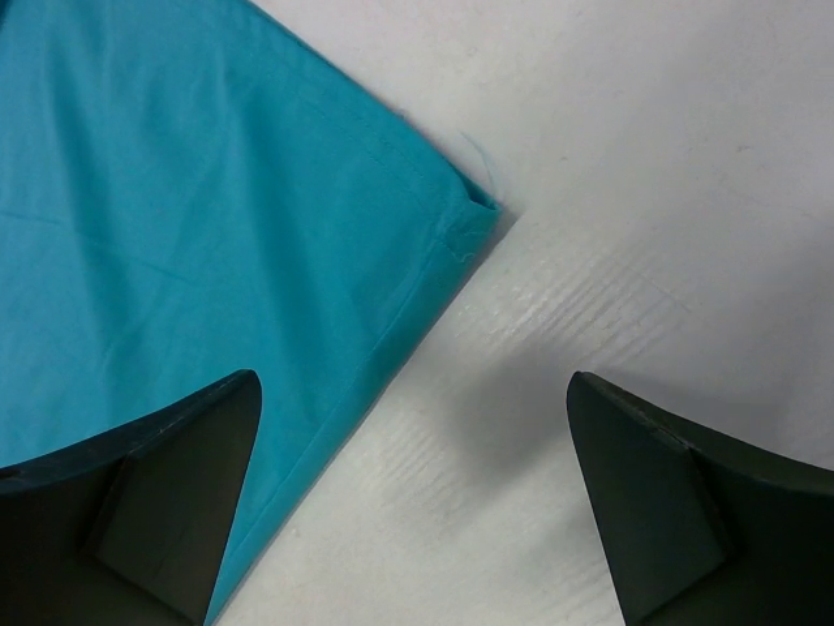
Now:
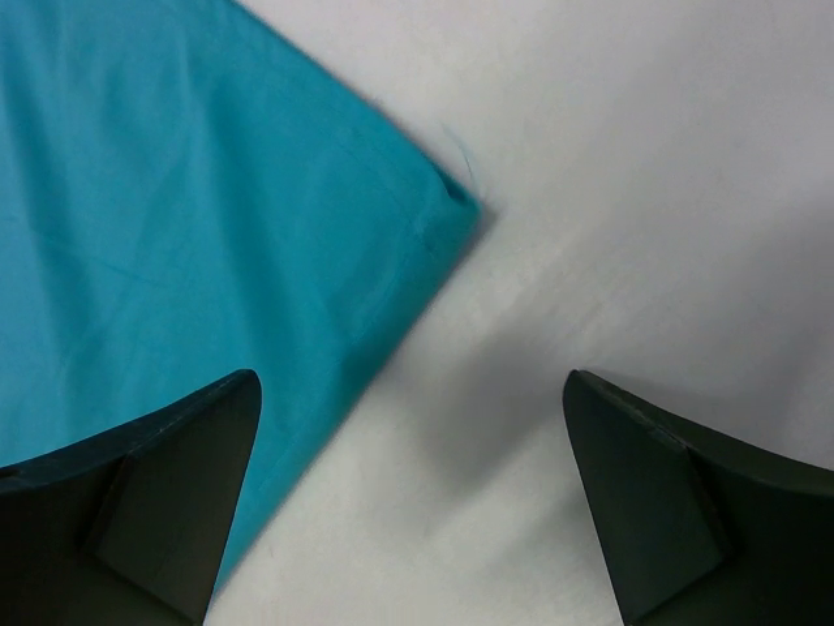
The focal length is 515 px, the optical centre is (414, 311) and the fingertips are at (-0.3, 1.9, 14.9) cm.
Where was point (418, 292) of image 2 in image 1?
[441, 288]
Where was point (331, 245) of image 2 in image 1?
[358, 245]
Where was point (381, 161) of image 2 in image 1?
[406, 166]
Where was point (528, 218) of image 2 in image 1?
[544, 220]
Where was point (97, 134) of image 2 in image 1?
[138, 142]
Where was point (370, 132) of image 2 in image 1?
[397, 139]
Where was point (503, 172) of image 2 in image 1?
[521, 177]
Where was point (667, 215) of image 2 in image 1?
[677, 219]
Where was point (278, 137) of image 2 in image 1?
[309, 145]
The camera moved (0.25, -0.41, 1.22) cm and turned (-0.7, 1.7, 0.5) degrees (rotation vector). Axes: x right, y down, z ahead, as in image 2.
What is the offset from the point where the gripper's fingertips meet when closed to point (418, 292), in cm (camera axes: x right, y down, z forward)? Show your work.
Same point in image 1: (441, 288)
Lens distortion: small
Corrected for the turn = (441, 288) rotated by (0.7, -1.7, -0.5) degrees = (425, 282)
Shift in y = 282 − 292 = -10 px
Pixels from centre = 282 − 311 = -29 px
Depth = (focal length × move down − pixels from centre × move ahead) ÷ shift = (515 × (-0.41) − (-29) × 1.22) ÷ (-10) = (-211.15 − (-35.38)) ÷ (-10) = -175.77 ÷ (-10) = 17.6 cm
Right of the camera = (x − centre x) × depth ÷ focal length = (418 − 414) × 17.6 ÷ 515 = 0.1 cm
Down from the camera = (y − centre y) × depth ÷ focal length = (292 − 311) × 17.6 ÷ 515 = -0.6 cm
Offset = (right, down, depth) − fingertips = (0.1, -0.6, 17.6) − (-0.3, 1.9, 14.9) = (0.4, -2.5, 2.7) cm
Between the fingers? no
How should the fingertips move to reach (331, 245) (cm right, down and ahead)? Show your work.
Same point in image 1: (358, 245)
Lens distortion: small
Corrected for the turn = (358, 245) rotated by (0.7, -1.7, -0.5) degrees = (342, 239)
Shift in x = 342 − 331 = 11 px
Pixels from centre = 342 − 414 = -72 px
Depth = (focal length × move right − pixels from centre × move ahead) ÷ shift = (515 × 0.25 − (-72) × 1.22) ÷ 11 = (128.75 − (-87.84)) ÷ 11 = 216.59 ÷ 11 = 19.7 cm
Right of the camera = (x − centre x) × depth ÷ focal length = (331 − 414) × 19.7 ÷ 515 = -3.2 cm
Down from the camera = (y − centre y) × depth ÷ focal length = (245 − 311) × 19.7 ÷ 515 = -2.5 cm
Offset = (right, down, depth) − fingertips = (-3.2, -2.5, 19.7) − (-0.3, 1.9, 14.9) = (-2.9, -4.4, 4.8) cm
Between the fingers? no
